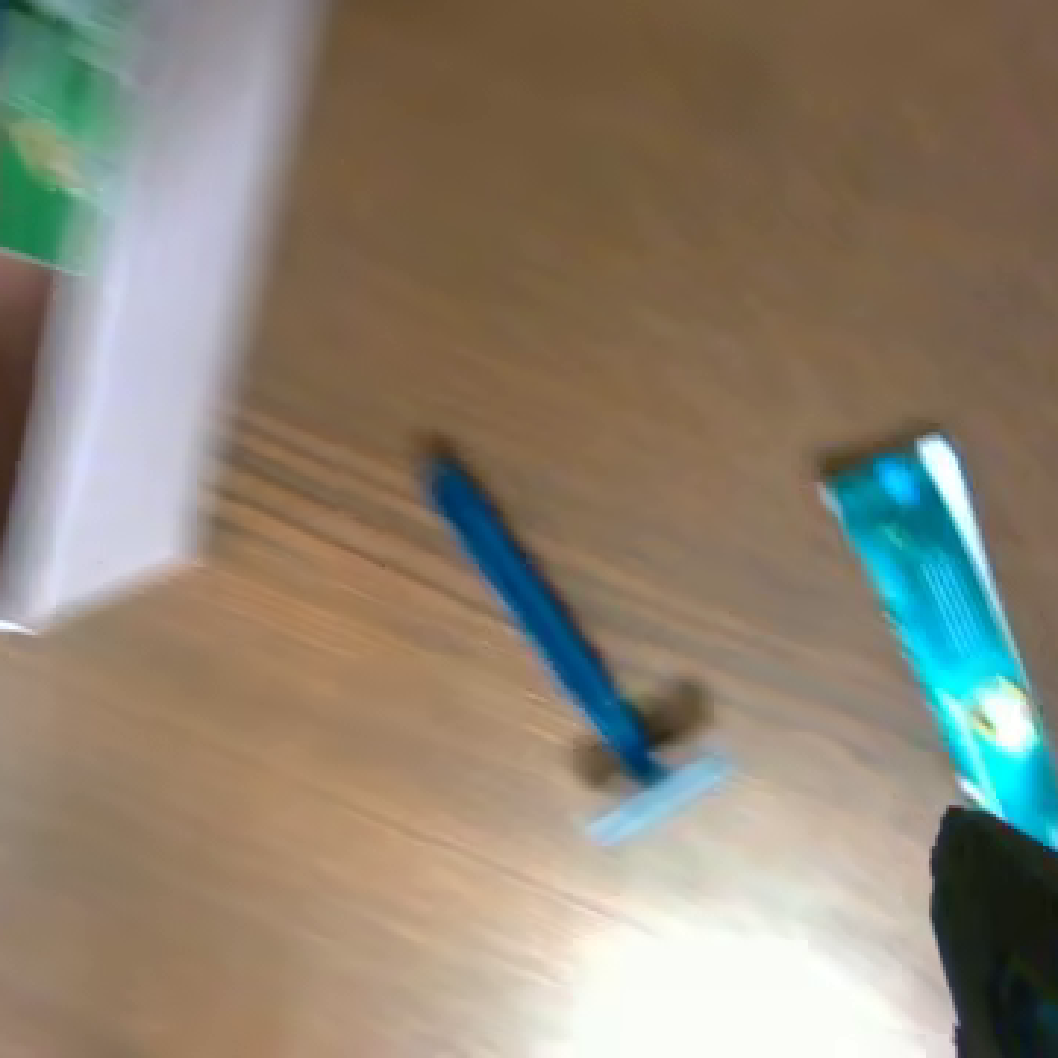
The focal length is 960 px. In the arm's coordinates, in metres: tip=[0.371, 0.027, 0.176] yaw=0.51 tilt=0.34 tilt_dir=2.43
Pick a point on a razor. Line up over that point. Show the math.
Razor: at (565, 662)
Going straight down, the gripper lands at: (502, 582)
Gap right in the image ≈ 0.018 m
Gap up in the image ≈ -0.023 m
Image right, in the arm's axes = (cos(yaw), sin(yaw)) = (cos(0.51), sin(0.51)) = (0.873, 0.488)
Image up, in the arm's axes = (-sin(yaw), cos(yaw)) = (-0.488, 0.873)
Move = gap right * image right + gap up * image up = 0.018 * (0.873, 0.488) + (-0.023) * (-0.488, 0.873) = (0.027, -0.011) m
New position = tip + move = (0.371, 0.027) + (0.027, -0.011) = (0.398, 0.016) m
Distance to move = sqrt(0.027^2 + (-0.011)^2) = 0.029 m
Lined up before the move (within 0.02 m)? 0.029 >= 0.02, so no
